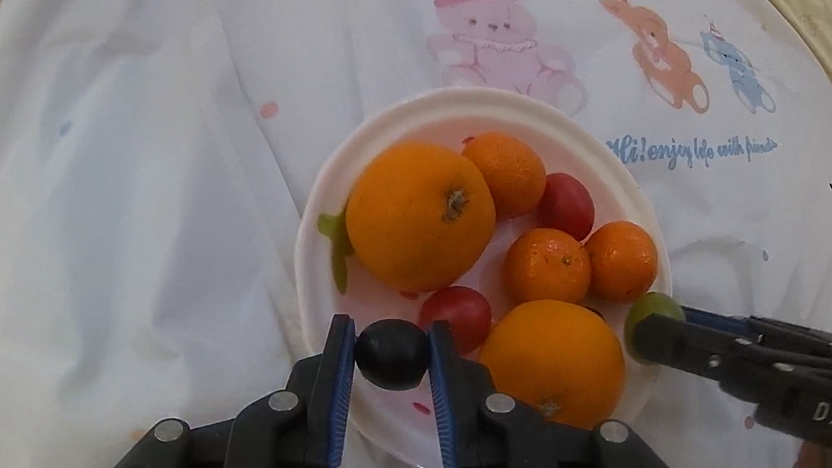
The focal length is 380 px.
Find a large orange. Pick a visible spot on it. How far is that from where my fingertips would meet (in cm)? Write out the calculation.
Where the fingertips would meet: at (387, 332), depth ≈ 13.1 cm
Large orange: at (418, 212), depth ≈ 13.5 cm
Forward = object depth - fingertip depth = 13.5 - 13.1 = 0.4 cm
Right of the fingertips ≈ 1.1 cm
Down from the fingertips ≈ -4.2 cm
Straight-line distance = √(forward² + right² + down²) = √(0.4² + 1.1² + (-4.2)²) = 4.4 cm
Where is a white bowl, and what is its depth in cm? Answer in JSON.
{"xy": [398, 421], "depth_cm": 13.8}
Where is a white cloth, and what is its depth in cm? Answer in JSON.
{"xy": [212, 6], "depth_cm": 20.2}
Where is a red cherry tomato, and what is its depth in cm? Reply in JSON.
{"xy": [466, 310], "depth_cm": 15.1}
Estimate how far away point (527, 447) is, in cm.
6.3
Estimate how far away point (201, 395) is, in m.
0.13
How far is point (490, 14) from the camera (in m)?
0.24
